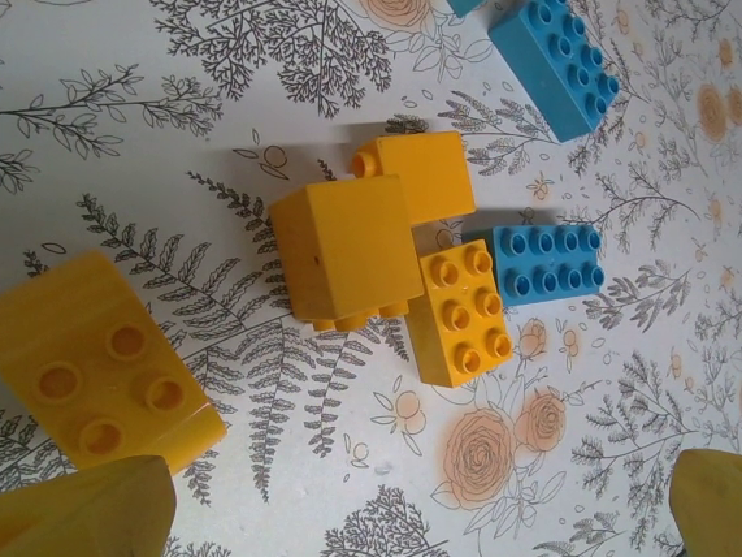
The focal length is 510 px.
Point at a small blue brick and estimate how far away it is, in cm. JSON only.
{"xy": [541, 40], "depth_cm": 21.7}
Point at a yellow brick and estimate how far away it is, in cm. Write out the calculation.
Position in the image: (428, 162)
Endpoints: (402, 135), (421, 223)
Size in pixels = √((421 − 402)² + (223 − 135)²) = 90 px
Actual size ≈ 3.1 cm
Depth = focal length × actual size / size in pixels = 510 × 3.1 / 90 = 17.6 cm
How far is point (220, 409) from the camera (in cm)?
15.2
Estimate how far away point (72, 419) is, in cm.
11.4
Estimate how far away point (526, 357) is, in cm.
22.8
